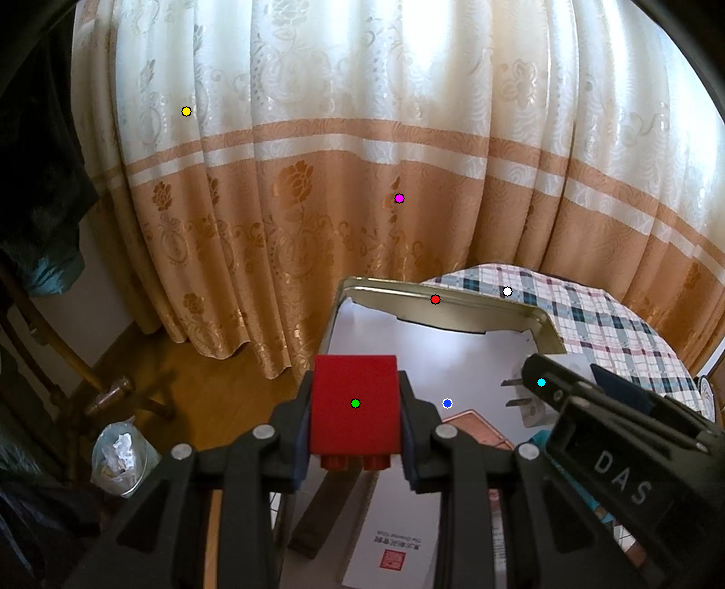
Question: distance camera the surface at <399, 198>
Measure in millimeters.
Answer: Along the camera's viewing axis, the surface at <399, 198> is 403 millimeters out.

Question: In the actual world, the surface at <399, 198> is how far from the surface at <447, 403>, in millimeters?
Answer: The actual distance between the surface at <399, 198> and the surface at <447, 403> is close to 323 millimeters.

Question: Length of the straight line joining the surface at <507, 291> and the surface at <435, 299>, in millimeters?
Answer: A string stretched from the surface at <507, 291> to the surface at <435, 299> would measure 138 millimeters.

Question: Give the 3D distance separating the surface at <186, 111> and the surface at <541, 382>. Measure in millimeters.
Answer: The Euclidean distance from the surface at <186, 111> to the surface at <541, 382> measures 740 millimeters.

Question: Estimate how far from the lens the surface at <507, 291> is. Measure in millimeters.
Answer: The camera sees the surface at <507, 291> at a depth of 307 millimeters.

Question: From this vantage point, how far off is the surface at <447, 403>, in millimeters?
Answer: Measured from the camera, the surface at <447, 403> is 192 millimeters away.

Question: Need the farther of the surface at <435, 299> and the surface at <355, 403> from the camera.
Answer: Of the two, the surface at <435, 299> and the surface at <355, 403>, the farther is the surface at <435, 299>.

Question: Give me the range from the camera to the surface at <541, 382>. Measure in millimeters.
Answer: The surface at <541, 382> appears at a camera distance of 102 millimeters.

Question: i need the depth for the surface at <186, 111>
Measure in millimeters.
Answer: The surface at <186, 111> appears at a camera distance of 419 millimeters.

